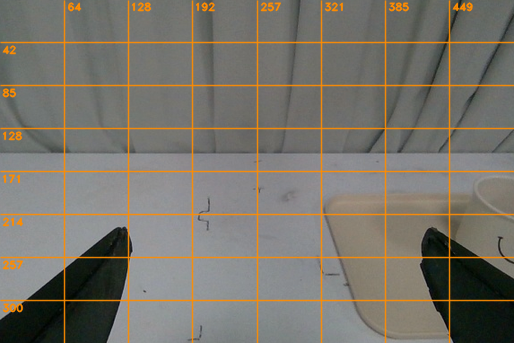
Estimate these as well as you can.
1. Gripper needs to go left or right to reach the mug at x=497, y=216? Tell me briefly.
I'm going with right.
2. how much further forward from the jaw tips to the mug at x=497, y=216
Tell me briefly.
19.9 centimeters more.
